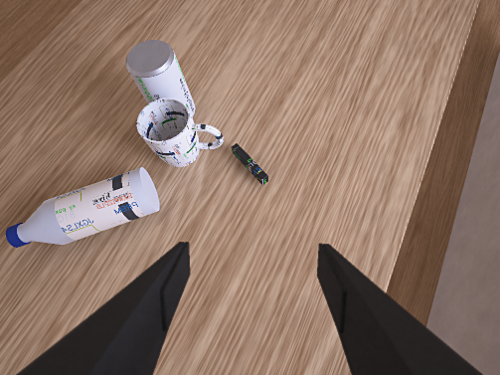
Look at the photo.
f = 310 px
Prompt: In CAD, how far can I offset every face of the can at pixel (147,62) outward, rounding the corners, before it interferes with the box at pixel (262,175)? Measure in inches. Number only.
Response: 4

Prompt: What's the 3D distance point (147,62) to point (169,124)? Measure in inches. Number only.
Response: 4

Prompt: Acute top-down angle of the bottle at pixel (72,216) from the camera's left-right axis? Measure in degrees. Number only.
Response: 19

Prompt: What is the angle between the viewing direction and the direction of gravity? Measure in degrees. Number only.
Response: 24

